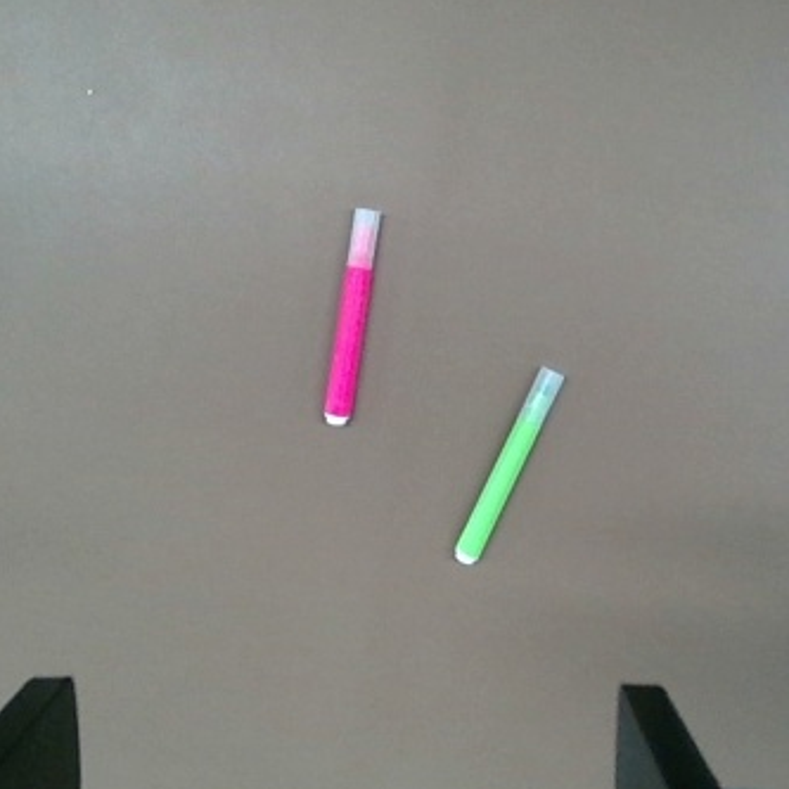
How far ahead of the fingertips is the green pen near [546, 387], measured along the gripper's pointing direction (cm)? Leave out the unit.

40

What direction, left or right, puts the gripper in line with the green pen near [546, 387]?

right

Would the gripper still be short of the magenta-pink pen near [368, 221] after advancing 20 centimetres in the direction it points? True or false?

true

